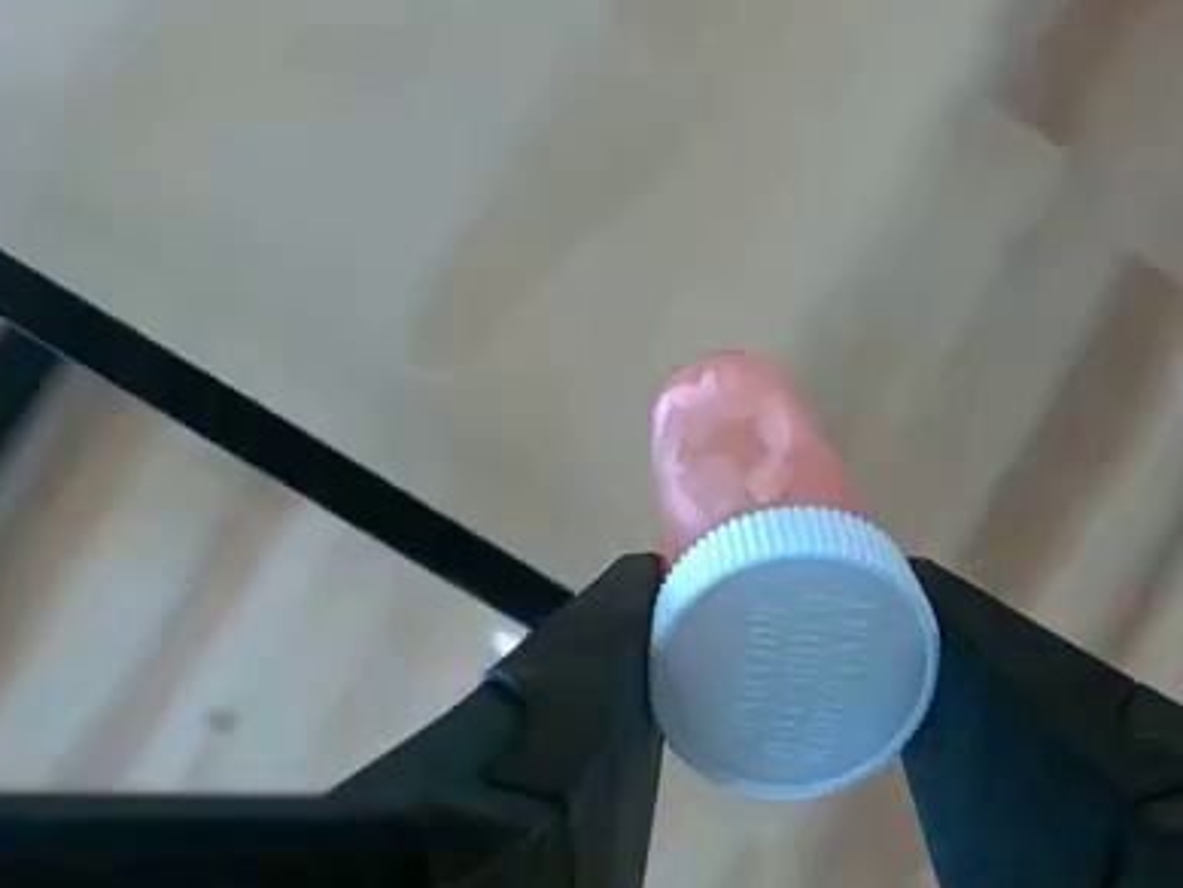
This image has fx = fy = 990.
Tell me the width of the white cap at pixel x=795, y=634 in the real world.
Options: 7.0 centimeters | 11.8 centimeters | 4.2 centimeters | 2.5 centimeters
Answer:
2.5 centimeters
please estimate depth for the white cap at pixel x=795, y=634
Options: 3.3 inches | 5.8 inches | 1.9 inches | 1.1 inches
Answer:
3.3 inches
